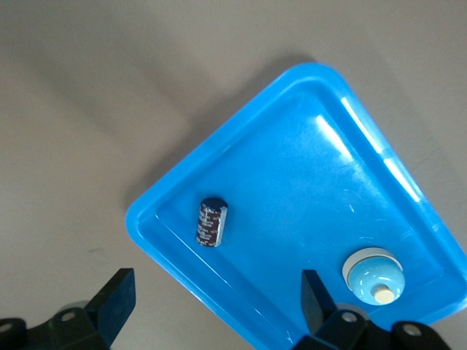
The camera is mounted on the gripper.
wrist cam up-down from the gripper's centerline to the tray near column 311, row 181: up 0.05 m
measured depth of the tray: 0.30 m
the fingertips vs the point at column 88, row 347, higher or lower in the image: higher
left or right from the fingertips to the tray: right
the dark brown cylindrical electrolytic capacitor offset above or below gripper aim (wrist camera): up 0.02 m
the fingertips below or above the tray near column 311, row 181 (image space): below
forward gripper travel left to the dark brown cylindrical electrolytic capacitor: 0.12 m
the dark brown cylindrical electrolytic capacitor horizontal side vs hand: left
